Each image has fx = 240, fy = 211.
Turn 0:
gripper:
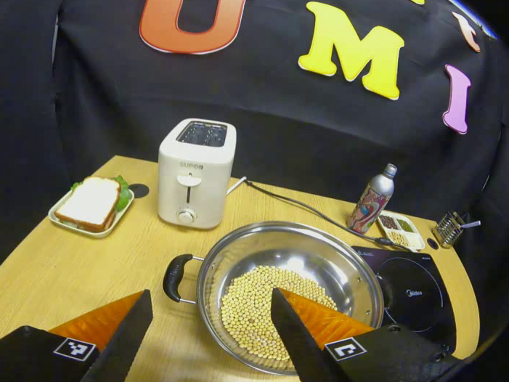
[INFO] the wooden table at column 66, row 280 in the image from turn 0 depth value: 22.6 centimeters
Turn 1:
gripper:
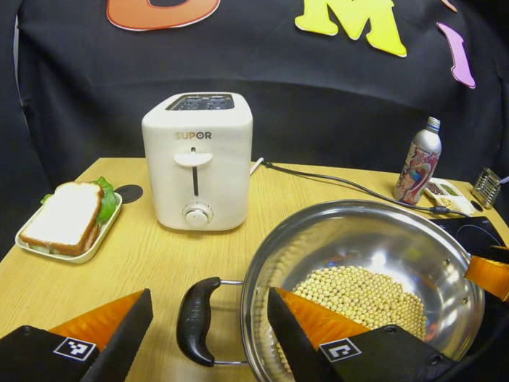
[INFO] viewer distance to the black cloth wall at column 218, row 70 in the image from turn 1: 44.3 centimeters
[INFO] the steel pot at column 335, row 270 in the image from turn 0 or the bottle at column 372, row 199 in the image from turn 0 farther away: The bottle
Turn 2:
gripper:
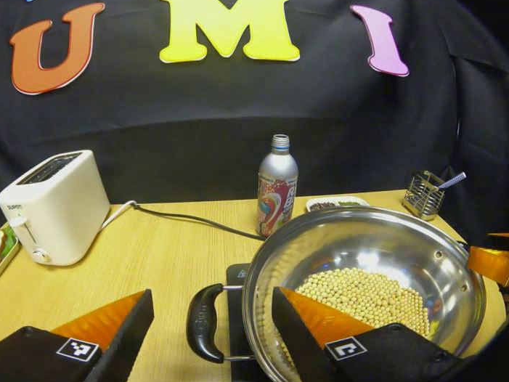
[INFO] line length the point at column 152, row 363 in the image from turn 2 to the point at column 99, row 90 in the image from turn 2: 61.3 centimeters
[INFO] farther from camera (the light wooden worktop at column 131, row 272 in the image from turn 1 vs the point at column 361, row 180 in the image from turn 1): The point at column 361, row 180 in the image from turn 1
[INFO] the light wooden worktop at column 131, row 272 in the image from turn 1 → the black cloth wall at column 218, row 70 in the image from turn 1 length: 47.0 centimeters
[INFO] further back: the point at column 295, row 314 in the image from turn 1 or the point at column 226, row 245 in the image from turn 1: The point at column 226, row 245 in the image from turn 1
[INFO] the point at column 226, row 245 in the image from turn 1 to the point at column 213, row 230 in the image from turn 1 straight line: 3.2 centimeters
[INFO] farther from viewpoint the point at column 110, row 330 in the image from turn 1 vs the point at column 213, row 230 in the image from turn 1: The point at column 213, row 230 in the image from turn 1
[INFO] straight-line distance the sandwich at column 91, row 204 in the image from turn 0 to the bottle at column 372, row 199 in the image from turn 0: 55.0 centimeters
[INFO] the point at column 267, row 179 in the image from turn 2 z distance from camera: 33.3 centimeters
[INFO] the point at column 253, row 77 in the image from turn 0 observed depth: 54.9 centimeters
